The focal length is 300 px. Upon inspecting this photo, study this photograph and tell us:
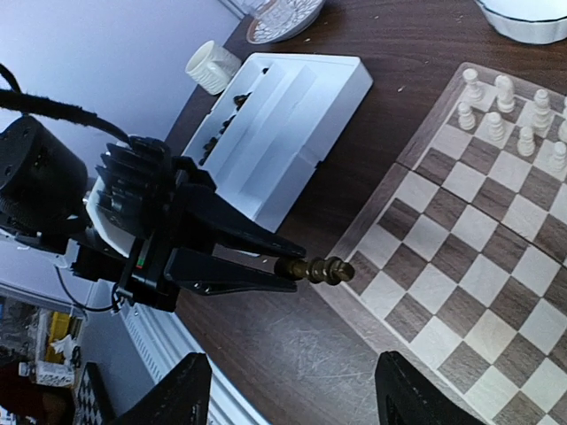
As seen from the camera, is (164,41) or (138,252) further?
(164,41)

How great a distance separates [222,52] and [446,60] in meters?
0.447

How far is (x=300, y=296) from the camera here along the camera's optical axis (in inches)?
12.35

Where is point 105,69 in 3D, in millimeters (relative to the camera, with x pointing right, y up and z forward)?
(-458, 353, 603)

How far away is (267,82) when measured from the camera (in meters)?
0.468

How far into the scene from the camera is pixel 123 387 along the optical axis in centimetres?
46.7

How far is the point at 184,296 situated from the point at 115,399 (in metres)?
0.336

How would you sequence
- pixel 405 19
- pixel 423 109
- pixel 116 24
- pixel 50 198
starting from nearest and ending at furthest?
pixel 50 198, pixel 423 109, pixel 405 19, pixel 116 24

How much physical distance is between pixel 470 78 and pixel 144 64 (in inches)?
29.70

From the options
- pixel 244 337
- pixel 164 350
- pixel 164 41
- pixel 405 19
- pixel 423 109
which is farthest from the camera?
pixel 164 41

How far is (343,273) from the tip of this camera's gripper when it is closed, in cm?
6.9

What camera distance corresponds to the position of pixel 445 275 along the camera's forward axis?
209 millimetres

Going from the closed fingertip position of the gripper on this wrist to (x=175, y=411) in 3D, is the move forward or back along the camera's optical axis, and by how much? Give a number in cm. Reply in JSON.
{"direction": "back", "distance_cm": 2.7}

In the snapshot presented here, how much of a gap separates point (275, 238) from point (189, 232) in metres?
0.054

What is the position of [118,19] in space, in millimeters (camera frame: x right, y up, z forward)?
(-434, 487, 577)

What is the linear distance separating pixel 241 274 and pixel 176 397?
0.340 ft

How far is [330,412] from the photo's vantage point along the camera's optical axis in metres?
0.242

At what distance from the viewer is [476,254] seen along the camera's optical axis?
0.649 feet

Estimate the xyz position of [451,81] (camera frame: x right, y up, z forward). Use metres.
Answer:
(0.169, 0.132, 0.260)

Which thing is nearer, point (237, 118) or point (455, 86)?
point (455, 86)

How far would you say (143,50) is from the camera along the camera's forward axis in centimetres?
65.4

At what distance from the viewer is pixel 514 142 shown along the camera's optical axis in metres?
0.202

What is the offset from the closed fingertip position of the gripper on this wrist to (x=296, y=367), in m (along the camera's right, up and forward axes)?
(0.007, -0.109, 0.191)

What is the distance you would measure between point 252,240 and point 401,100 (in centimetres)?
25.6

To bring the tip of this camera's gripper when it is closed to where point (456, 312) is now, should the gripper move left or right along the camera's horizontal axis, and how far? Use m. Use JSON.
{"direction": "right", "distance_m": 0.125}

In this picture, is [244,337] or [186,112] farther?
[186,112]

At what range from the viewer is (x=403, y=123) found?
0.310 meters
